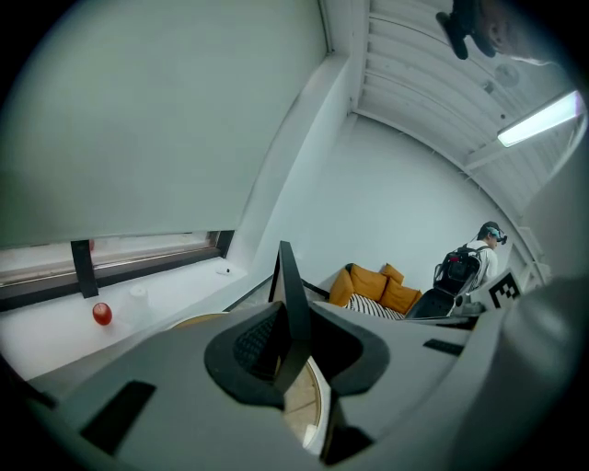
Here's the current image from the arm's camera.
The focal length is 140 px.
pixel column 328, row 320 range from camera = 3.0 in.
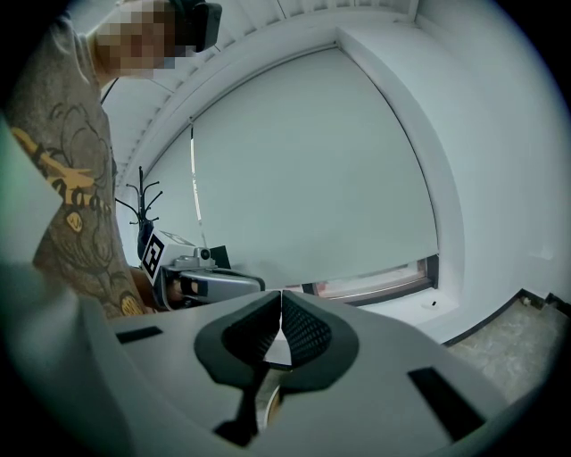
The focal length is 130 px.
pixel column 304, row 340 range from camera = 2.9 in.
